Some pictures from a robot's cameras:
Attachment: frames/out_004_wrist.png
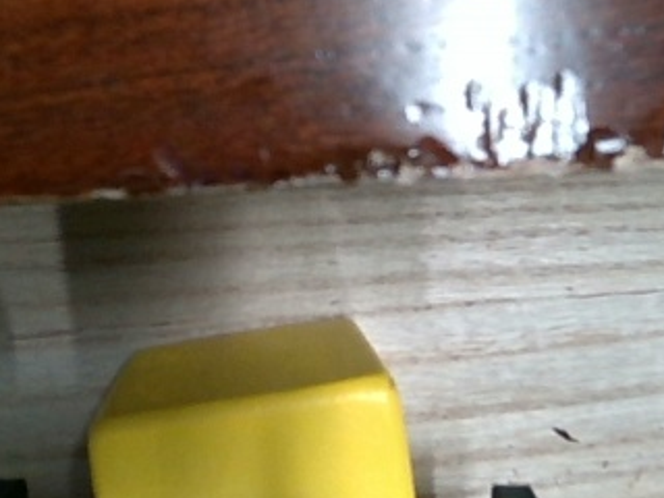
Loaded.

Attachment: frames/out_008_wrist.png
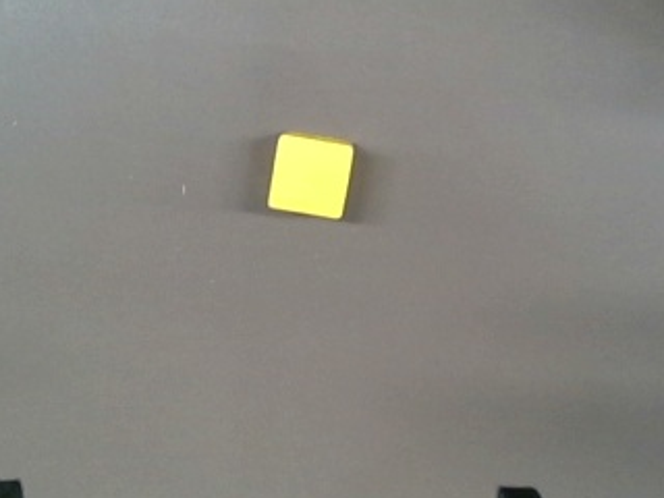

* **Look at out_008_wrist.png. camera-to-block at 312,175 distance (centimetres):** 53
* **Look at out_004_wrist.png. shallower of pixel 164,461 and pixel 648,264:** pixel 164,461
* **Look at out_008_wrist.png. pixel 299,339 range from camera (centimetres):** 60
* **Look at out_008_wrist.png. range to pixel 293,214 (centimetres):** 58
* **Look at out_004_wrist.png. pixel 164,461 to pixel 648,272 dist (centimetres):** 12
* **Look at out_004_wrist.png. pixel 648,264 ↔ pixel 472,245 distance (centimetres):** 4
